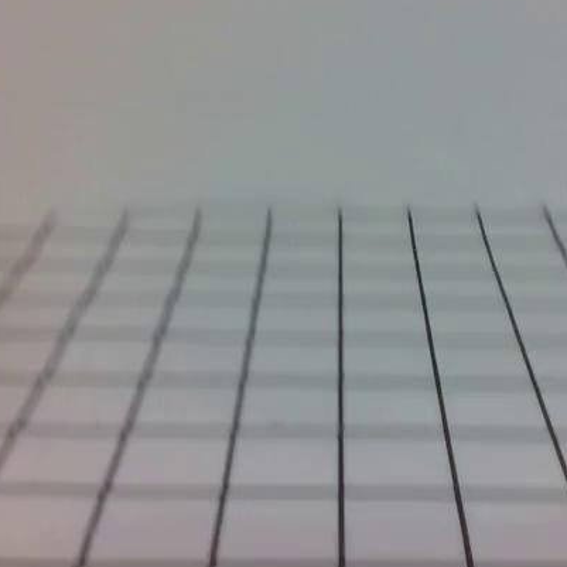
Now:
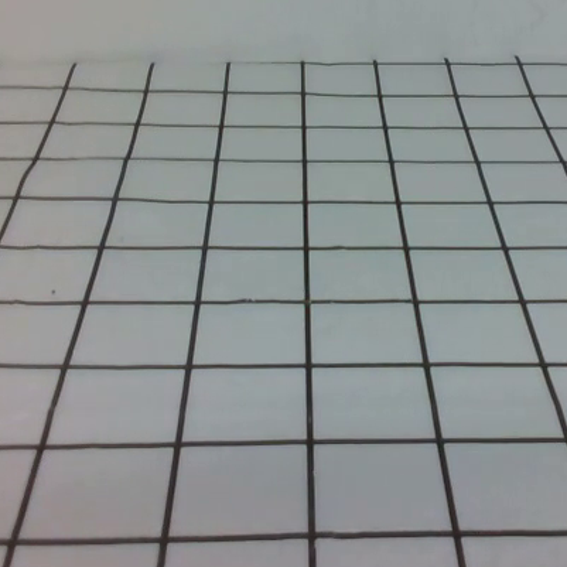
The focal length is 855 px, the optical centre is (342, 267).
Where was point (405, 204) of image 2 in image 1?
[437, 339]
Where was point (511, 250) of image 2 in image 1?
[543, 384]
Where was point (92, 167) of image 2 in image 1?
[137, 308]
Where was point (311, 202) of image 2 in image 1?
[346, 337]
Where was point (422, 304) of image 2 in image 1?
[455, 435]
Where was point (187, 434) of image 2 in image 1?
[221, 563]
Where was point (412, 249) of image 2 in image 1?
[444, 382]
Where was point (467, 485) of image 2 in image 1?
out of view
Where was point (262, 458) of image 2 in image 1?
out of view
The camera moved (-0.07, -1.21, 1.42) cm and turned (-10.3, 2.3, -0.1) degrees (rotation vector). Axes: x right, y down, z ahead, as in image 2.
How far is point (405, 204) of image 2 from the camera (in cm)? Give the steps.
In image 1: (437, 339)
Lens distortion: small
Corrected for the turn = (437, 339) rotated by (10.3, -2.3, 0.1) degrees = (402, 185)
Disparity in y = 185 − 204 = -19 px
Pixels from centre = 185 − 267 = -82 px
Depth = (focal length × move down − pixels from centre × move ahead) / disparity = (855 × (-1.21) − (-82) × 1.42) / (-19) = (-1034.55 − (-116.44)) / (-19) = -918.11 / (-19) = 48.3 cm
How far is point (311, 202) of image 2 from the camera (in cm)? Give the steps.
In image 1: (346, 337)
Lens distortion: small
Corrected for the turn = (346, 337) rotated by (10.3, -2.3, 0.1) degrees = (312, 183)
Disparity in y = 183 − 202 = -19 px
Pixels from centre = 183 − 267 = -84 px
Depth = (focal length × move down − pixels from centre × move ahead) / disparity = (855 × (-1.21) − (-84) × 1.42) / (-19) = (-1034.55 − (-119.28)) / (-19) = -915.27 / (-19) = 48.2 cm
